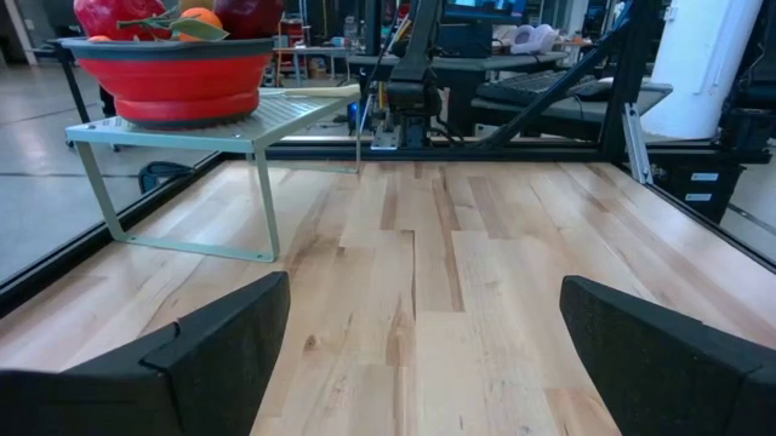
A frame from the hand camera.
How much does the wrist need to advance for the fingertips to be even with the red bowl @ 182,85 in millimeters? 320mm
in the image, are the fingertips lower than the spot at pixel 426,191 yes
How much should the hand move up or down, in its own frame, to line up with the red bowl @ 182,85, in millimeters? 51mm up
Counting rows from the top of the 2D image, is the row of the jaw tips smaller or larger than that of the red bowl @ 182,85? larger
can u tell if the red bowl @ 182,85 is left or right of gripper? left
